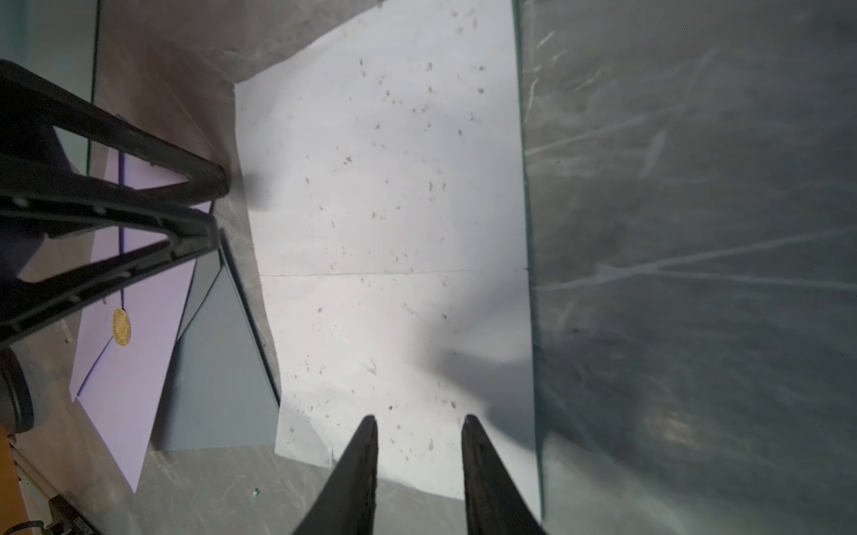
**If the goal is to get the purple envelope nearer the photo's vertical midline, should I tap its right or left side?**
left

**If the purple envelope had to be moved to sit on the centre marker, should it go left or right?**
right

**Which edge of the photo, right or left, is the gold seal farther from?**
right

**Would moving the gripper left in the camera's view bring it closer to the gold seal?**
yes

